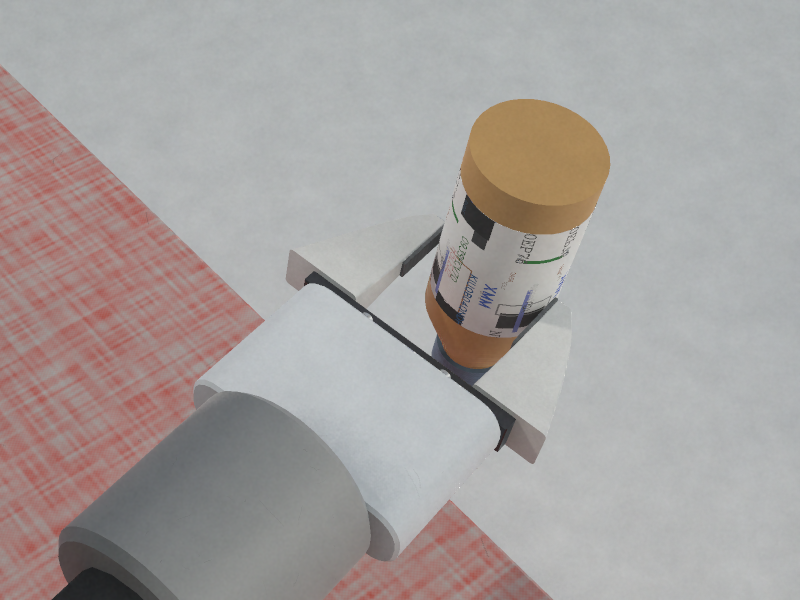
What's the z-distance of the spot at pixel 338,516 from the camera? -> 402mm
Give the depth of the spot at pixel 74,178 relative to the camera. -> 729mm
In this picture, how far from the camera is the bottle at 511,228? -> 447mm
